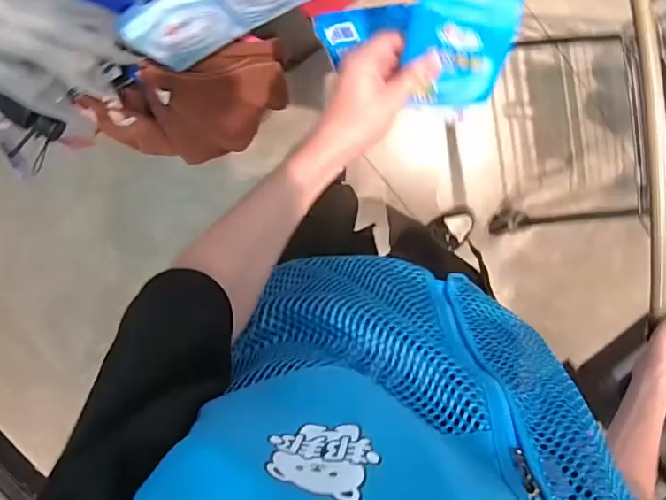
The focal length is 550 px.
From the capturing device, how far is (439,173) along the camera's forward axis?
1447 millimetres

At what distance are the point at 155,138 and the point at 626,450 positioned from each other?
31.32 inches

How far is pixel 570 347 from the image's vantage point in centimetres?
154.1

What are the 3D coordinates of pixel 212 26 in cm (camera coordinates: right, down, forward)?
(-11.9, -21.8, 49.1)

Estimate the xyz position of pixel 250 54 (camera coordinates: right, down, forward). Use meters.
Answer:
(-0.138, -0.321, 0.851)

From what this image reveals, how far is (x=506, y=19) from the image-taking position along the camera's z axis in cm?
39.8

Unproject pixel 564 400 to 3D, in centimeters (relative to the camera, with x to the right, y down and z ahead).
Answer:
(16.0, 10.3, 34.2)

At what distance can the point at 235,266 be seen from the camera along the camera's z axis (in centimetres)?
40.2

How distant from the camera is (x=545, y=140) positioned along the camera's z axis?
4.598ft

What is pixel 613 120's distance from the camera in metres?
1.360

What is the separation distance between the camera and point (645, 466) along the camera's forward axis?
450 millimetres

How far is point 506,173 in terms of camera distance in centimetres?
142.4

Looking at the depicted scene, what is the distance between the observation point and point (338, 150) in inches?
17.57
